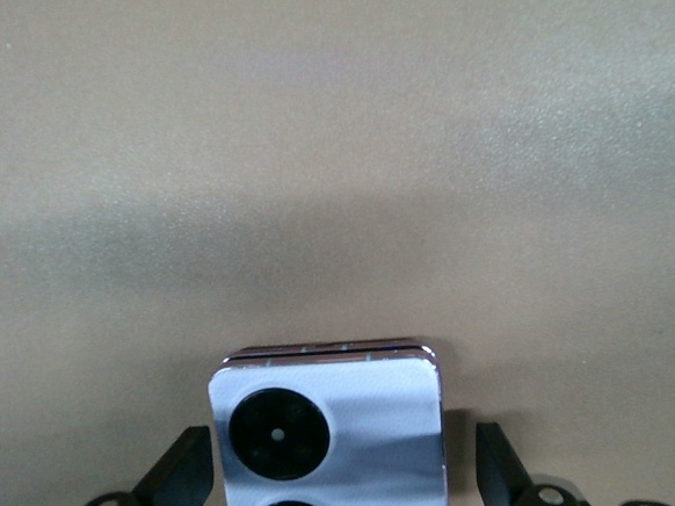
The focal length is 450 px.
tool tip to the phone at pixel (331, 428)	3.2 centimetres
